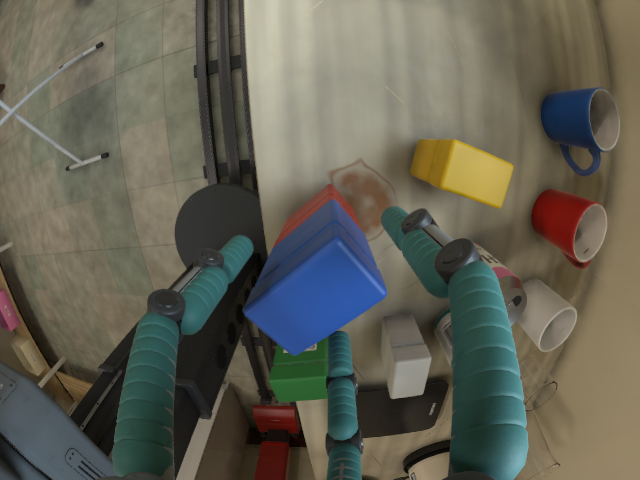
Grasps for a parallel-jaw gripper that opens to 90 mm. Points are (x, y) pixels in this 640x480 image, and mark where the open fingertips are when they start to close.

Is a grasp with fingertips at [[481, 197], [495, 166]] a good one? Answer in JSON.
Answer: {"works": false, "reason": "too_narrow"}

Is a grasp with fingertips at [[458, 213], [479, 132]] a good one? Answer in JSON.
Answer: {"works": true}

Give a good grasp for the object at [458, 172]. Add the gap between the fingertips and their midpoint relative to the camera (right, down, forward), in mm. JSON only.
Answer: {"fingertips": [[454, 203], [473, 139]], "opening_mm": 68, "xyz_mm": [141, -67, 243]}

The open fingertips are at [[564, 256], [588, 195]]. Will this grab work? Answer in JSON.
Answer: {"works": true}

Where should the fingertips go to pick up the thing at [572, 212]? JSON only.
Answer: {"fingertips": [[564, 256], [586, 194]]}

